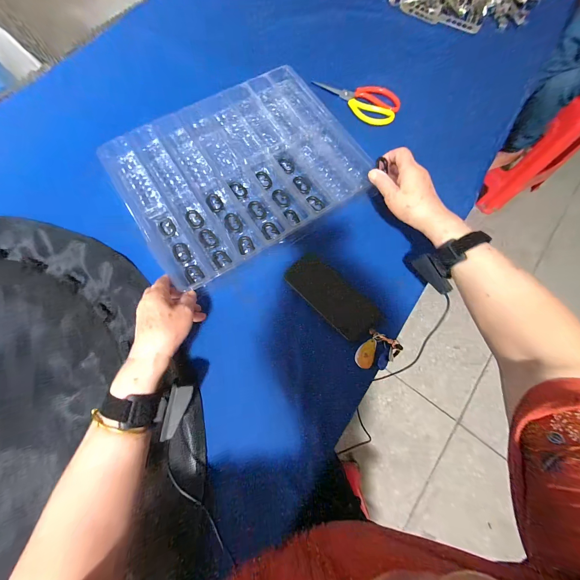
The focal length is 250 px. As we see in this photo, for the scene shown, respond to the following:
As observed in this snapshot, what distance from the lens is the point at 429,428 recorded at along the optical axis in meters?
1.021

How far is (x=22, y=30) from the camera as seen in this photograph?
37.46 inches

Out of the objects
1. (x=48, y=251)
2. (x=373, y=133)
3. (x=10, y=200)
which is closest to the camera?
(x=48, y=251)

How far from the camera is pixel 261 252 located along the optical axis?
44.0cm

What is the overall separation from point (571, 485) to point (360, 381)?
22.7cm

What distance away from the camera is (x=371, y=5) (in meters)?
0.740

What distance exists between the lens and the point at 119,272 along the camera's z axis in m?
0.444

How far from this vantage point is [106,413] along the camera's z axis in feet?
0.874

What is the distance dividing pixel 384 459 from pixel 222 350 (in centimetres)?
99.7

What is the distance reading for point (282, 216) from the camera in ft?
1.511

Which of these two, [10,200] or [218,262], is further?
[10,200]

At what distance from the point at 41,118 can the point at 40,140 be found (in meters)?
0.054

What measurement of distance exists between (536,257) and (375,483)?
143.6cm

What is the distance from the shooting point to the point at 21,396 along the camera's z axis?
38.0 centimetres

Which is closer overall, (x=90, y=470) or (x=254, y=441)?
(x=90, y=470)

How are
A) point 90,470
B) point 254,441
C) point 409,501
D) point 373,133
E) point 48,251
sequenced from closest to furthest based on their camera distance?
1. point 90,470
2. point 254,441
3. point 48,251
4. point 373,133
5. point 409,501

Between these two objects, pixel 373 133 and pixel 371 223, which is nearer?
pixel 371 223

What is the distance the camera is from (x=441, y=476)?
0.958 m

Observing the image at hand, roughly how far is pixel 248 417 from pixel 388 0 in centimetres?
116.6

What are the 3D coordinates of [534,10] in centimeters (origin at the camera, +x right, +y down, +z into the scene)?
(71.3, -81.3, 71.5)

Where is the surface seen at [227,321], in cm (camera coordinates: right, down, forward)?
(-10.6, 5.3, 41.6)

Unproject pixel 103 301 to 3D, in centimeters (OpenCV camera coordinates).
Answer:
(-31.9, 2.0, 41.9)

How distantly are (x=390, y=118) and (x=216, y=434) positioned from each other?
715 mm
